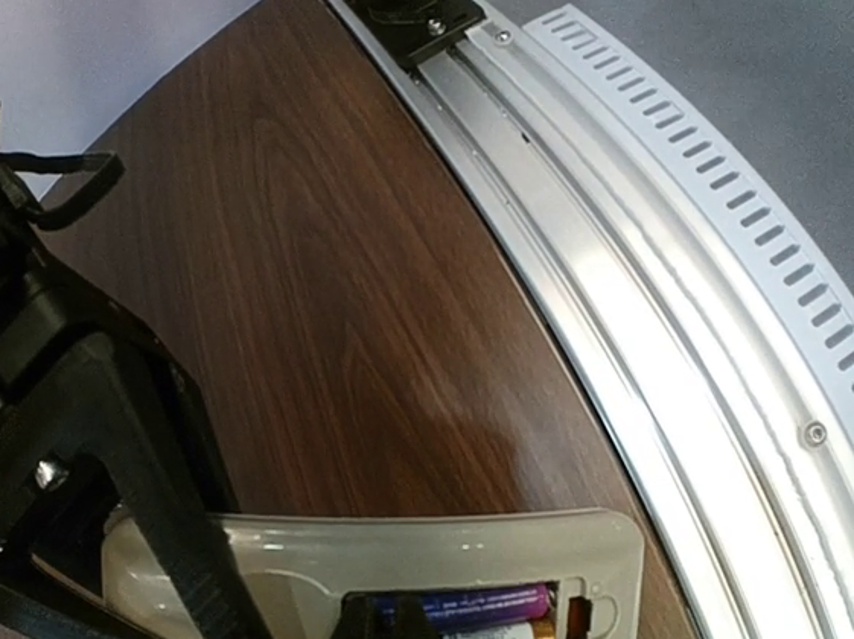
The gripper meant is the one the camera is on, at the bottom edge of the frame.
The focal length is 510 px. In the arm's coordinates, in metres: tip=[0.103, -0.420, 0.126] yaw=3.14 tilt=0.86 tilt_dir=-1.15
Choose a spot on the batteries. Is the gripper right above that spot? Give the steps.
Batteries: pixel (489, 618)
Where the gripper would land: (390, 616)
Offset right in the picture ≈ 0.017 m
Offset up in the picture ≈ -0.002 m
Picture right, in the arm's axes = (cos(yaw), sin(yaw)) = (cos(3.14), sin(3.14)) = (-1.000, 0.002)
Picture up, in the arm's axes = (-sin(yaw), cos(yaw)) = (-0.002, -1.000)
Move = offset right · picture right + offset up · picture up = 0.017 · (-1.000, 0.002) + (-0.002) · (-0.002, -1.000) = (-0.017, 0.002) m
Goal = tip + move = (0.103, -0.420) + (-0.017, 0.002) = (0.086, -0.418) m
Distance to move = √((-0.017)² + 0.002²) = 0.017 m
Lined up (within 0.02 m)? 0.017 < 0.02, so yes
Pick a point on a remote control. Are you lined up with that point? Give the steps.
Remote control: pixel (337, 543)
Where the gripper would land: (390, 616)
Offset right in the picture ≈ -0.010 m
Offset up in the picture ≈ 0.015 m
Picture right, in the arm's axes = (cos(yaw), sin(yaw)) = (cos(3.14), sin(3.14)) = (-1.000, 0.002)
Picture up, in the arm's axes = (-sin(yaw), cos(yaw)) = (-0.002, -1.000)
Move = offset right · picture right + offset up · picture up = -0.010 · (-1.000, 0.002) + 0.015 · (-0.002, -1.000) = (0.010, -0.015) m
Goal = tip + move = (0.103, -0.420) + (0.010, -0.015) = (0.113, -0.435) m
Distance to move = √(0.010² + (-0.015)²) = 0.018 m
Lined up (within 0.02 m)? 0.018 < 0.02, so yes
